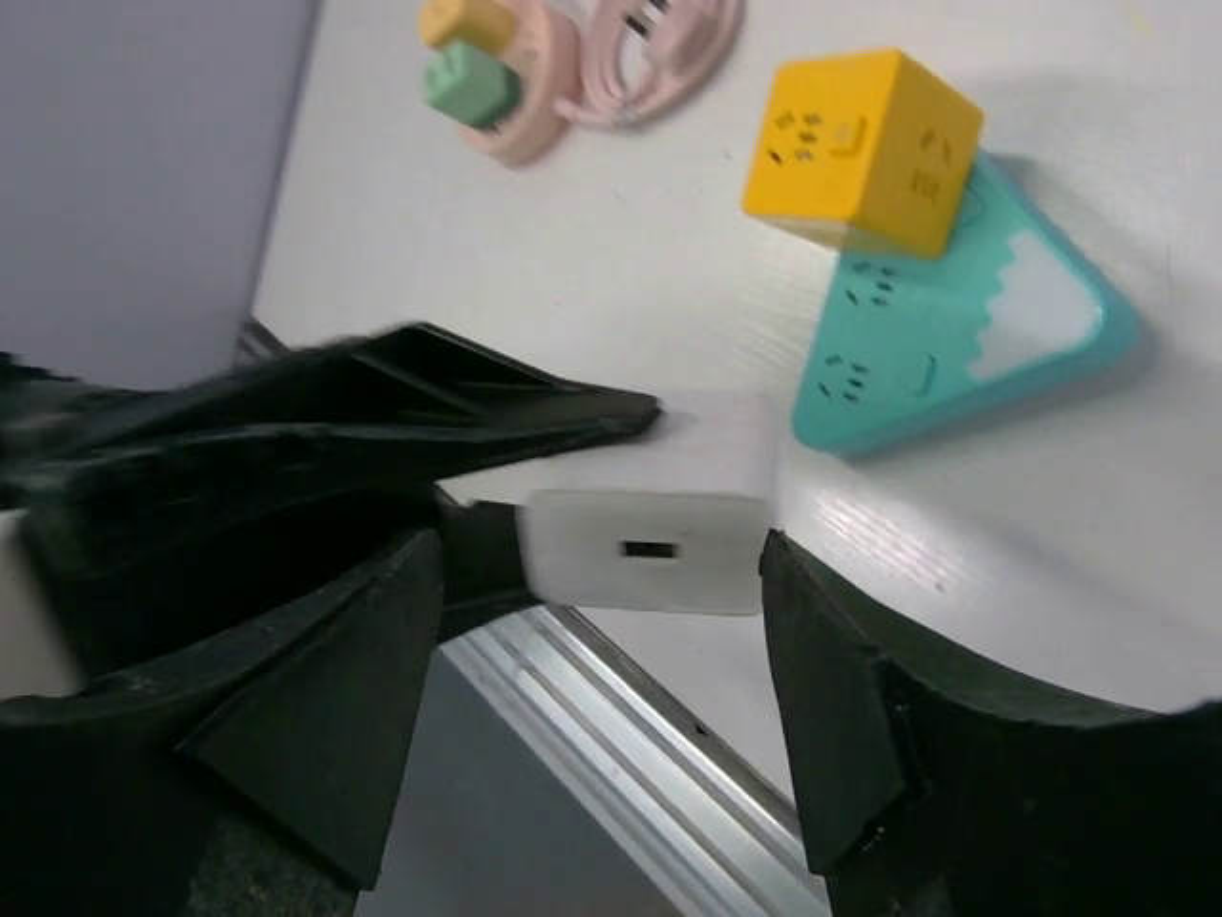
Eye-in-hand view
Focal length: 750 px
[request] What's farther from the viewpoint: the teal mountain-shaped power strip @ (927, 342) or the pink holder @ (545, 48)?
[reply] The pink holder.
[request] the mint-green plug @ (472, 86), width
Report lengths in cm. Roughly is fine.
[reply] About 5 centimetres.
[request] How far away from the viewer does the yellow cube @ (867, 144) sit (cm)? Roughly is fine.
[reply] About 26 centimetres.
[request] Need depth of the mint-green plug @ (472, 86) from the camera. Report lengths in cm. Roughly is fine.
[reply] About 44 centimetres.
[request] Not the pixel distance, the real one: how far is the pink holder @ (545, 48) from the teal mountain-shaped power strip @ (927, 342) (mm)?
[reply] About 305 millimetres.
